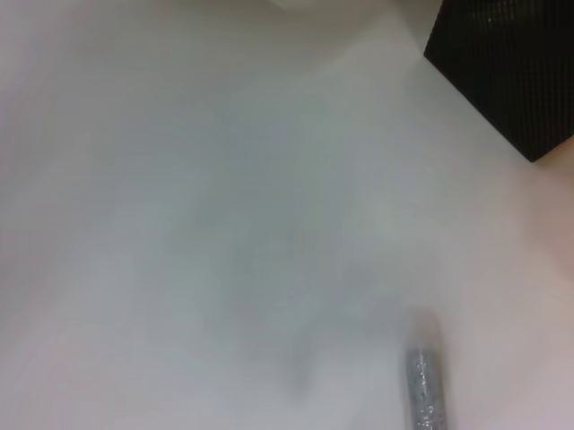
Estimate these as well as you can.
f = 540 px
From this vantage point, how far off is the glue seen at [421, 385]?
22.6 centimeters

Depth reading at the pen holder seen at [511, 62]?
20.3 centimeters

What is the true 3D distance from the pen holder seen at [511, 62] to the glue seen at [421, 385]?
13.2 centimeters

